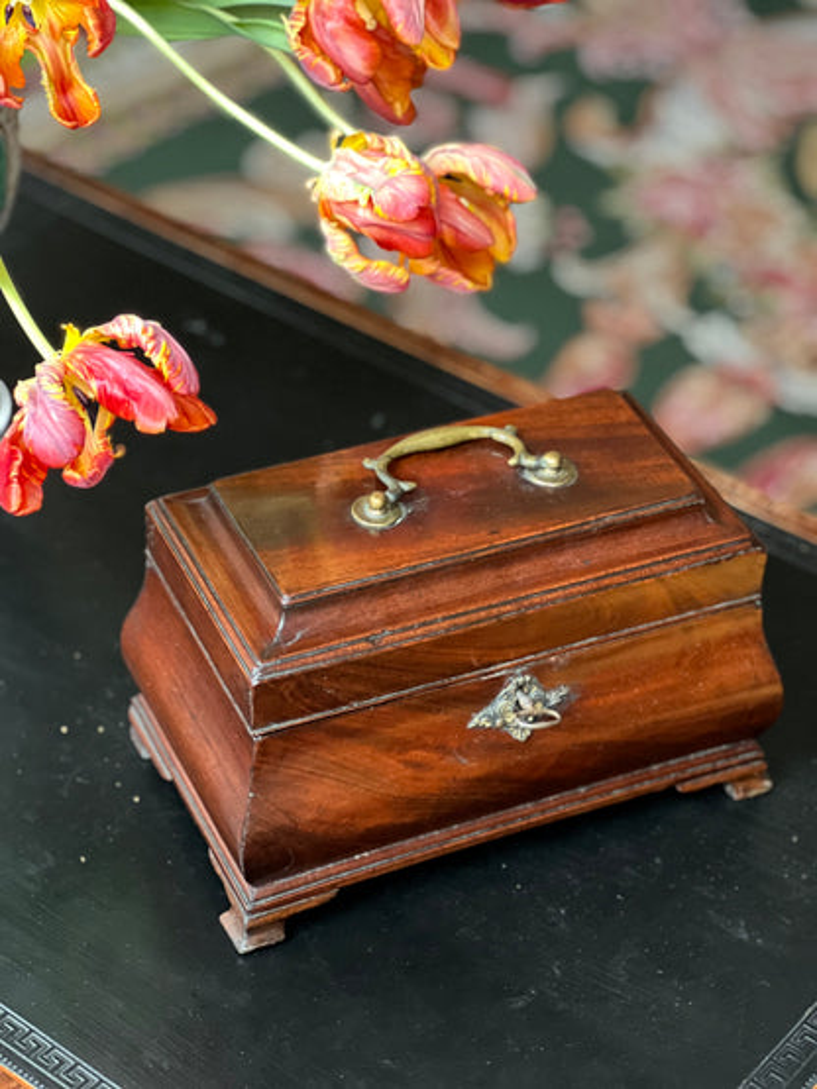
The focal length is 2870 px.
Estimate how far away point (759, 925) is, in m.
1.090
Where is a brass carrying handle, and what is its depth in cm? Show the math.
Location: (444, 438)
Edge pixels: (356, 499), (558, 452)
Apparent span = sqrt((558 - 356)^2 + (499 - 452)^2) = 207 px
Actual span ≈ 7.9 cm
Distance from the camera = focal length * actual span / apparent span = 2870 * 7.9 / 207 = 109.5 cm
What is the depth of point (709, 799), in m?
1.146
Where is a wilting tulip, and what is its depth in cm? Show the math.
Location: (421, 210)
Edge pixels: (319, 203), (513, 220)
Apparent span = sqrt((513 - 319)^2 + (220 - 203)^2) = 195 px
Actual span ≈ 6.5 cm
Distance from the camera = focal length * actual span / apparent span = 2870 * 6.5 / 195 = 95.7 cm
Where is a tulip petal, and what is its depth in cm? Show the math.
Location: (484, 169)
Edge pixels: (427, 152), (535, 189)
Apparent span = sqrt((535 - 427)^2 + (189 - 152)^2) = 114 px
Actual span ≈ 3.9 cm
Distance from the camera = focal length * actual span / apparent span = 2870 * 3.9 / 114 = 98.2 cm
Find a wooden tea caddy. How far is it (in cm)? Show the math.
Location: (440, 646)
Edge pixels: (134, 723), (759, 570)
Apparent span = sqrt((759 - 134)^2 + (723 - 570)^2) = 643 px
Actual span ≈ 24.1 cm
Distance from the camera = focal length * actual span / apparent span = 2870 * 24.1 / 643 = 107.6 cm
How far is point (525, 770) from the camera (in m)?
1.091
